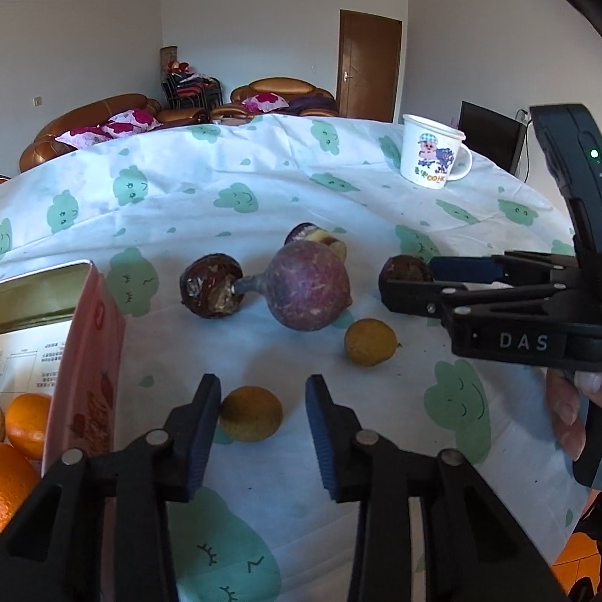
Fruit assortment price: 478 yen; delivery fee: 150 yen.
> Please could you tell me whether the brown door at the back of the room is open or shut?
Shut
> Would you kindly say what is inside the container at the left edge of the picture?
Orange round fruits
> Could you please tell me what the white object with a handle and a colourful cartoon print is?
It is a mug.
> How far off is the dark half fruit at x=212, y=285 from the pink tin at x=89, y=365?
7.7 cm.
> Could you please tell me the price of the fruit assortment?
478 yen
